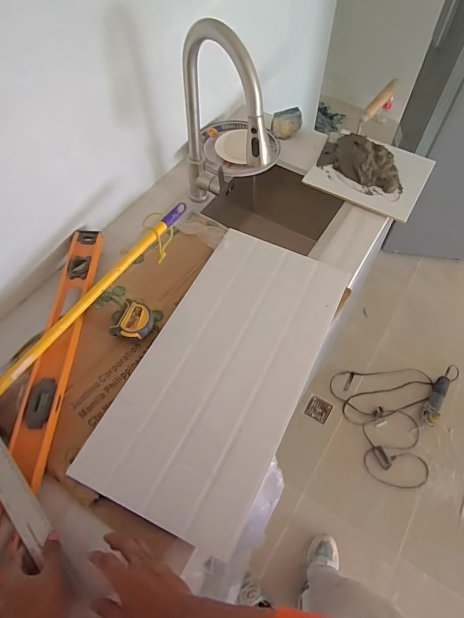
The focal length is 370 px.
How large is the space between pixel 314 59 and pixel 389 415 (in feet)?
5.252

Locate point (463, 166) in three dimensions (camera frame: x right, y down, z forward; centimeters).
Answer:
(117.7, -71.8, 185.0)

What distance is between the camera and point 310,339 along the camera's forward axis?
721mm

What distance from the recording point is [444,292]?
2068 mm

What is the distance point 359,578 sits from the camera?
4.402 feet

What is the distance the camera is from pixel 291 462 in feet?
5.143

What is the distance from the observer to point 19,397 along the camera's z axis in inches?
26.84

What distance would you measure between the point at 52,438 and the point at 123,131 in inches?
27.07

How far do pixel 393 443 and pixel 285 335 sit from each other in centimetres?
119.1

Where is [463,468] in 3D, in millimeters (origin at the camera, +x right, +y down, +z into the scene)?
(1033, 716, 1544)

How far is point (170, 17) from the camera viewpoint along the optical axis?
87.1 cm

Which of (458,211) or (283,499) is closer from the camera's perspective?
(283,499)

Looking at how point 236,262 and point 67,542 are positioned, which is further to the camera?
point 236,262

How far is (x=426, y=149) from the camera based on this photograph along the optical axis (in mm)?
1684

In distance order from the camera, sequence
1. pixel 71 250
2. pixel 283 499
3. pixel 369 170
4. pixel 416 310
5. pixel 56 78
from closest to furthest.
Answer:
pixel 56 78 → pixel 71 250 → pixel 369 170 → pixel 283 499 → pixel 416 310

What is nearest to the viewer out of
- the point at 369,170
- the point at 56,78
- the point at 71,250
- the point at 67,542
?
the point at 67,542

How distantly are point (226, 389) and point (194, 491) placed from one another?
0.180 metres

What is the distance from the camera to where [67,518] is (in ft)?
1.940

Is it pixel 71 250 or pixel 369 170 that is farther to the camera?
pixel 369 170

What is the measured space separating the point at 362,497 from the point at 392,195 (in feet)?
3.965

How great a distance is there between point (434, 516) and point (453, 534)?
0.111 m

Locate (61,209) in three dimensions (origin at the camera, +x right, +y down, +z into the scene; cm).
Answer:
(-36.9, -21.4, 85.0)

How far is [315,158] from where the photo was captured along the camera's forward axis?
1.134 metres
